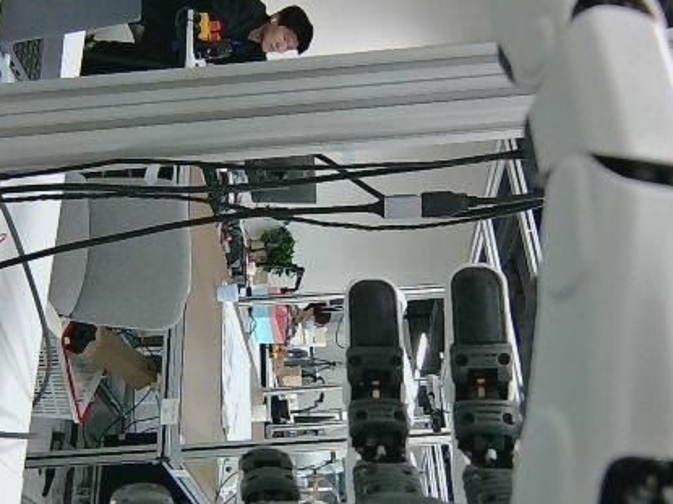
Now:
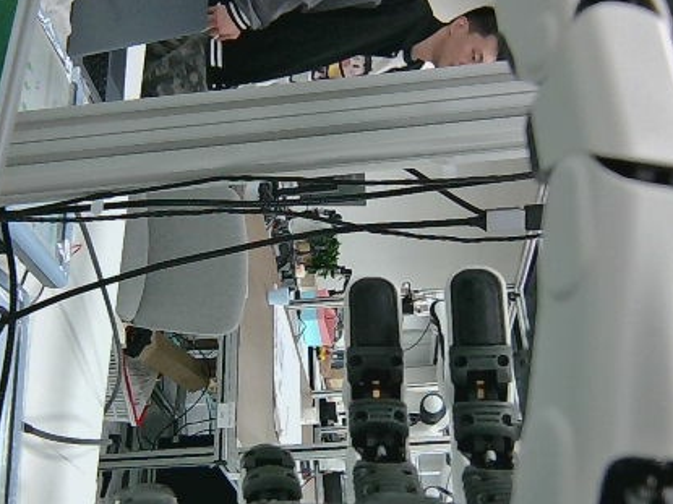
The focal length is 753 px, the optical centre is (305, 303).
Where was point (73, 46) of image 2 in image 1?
[3, 32]
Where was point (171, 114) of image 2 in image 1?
[69, 97]
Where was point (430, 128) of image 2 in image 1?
[327, 116]
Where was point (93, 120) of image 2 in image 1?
out of view
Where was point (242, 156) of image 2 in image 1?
[139, 140]
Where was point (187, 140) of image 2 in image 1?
[84, 123]
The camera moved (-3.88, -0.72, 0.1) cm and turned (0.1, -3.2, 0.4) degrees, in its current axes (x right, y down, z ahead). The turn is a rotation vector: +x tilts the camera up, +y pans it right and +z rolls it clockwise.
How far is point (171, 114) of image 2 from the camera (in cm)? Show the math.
In image 1: (69, 97)
Lens distortion: small
Corrected for the turn = (69, 97) rotated by (-0.1, 3.2, -0.4) degrees = (113, 103)
Disparity in x = 113 - 171 = -58 px
Pixels from centre = 113 - 305 = -192 px
Depth = (focal length · move right - pixels from centre · move ahead) / disparity = (753 · (-3.88) - (-192) · 0.1) / (-58) = (-2921.64 - (-19.2)) / (-58) = -2902.44 / (-58) = 50.0 cm
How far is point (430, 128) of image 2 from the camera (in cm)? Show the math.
In image 1: (327, 116)
Lens distortion: small
Corrected for the turn = (327, 116) rotated by (-0.1, 3.2, -0.4) degrees = (368, 117)
Disparity in x = 368 - 430 = -62 px
Pixels from centre = 368 - 305 = 63 px
Depth = (focal length · move right - pixels from centre · move ahead) / disparity = (753 · (-3.88) - 63 · 0.1) / (-62) = (-2921.64 - 6.3) / (-62) = -2927.94 / (-62) = 47.2 cm
